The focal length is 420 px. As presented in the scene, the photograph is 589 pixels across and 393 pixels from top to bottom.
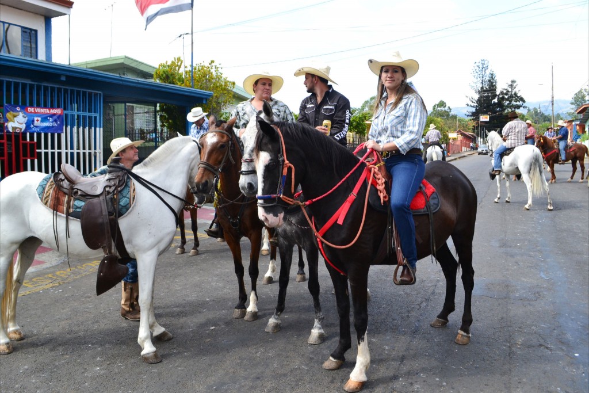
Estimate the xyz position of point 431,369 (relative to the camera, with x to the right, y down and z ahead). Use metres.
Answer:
(1.16, 1.47, 3.56)

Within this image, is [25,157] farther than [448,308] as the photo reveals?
Yes

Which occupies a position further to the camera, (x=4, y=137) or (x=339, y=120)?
(x=4, y=137)

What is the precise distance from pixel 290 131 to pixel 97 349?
278 cm

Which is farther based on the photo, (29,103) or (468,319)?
(29,103)

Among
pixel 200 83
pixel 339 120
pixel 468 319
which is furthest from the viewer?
pixel 200 83

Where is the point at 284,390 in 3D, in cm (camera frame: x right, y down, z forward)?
(-8, 150, 325)

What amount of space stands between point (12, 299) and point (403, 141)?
399cm

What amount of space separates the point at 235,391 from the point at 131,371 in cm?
99

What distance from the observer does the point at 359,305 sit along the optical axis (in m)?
3.36

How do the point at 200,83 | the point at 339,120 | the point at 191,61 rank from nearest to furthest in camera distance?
the point at 339,120
the point at 191,61
the point at 200,83

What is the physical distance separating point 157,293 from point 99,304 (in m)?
0.72

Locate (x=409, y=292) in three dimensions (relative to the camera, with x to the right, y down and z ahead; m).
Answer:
(1.50, 1.25, 5.46)

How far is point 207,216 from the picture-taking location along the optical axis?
435 inches

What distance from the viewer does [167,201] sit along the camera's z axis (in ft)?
13.2

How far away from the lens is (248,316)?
4648 millimetres

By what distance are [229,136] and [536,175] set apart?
1005 cm

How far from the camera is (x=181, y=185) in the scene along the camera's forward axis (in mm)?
4133

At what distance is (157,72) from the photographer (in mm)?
19234

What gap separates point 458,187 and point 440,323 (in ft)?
4.70

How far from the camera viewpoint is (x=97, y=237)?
3.72 metres

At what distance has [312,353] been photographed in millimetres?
3893

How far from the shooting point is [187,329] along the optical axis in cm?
442
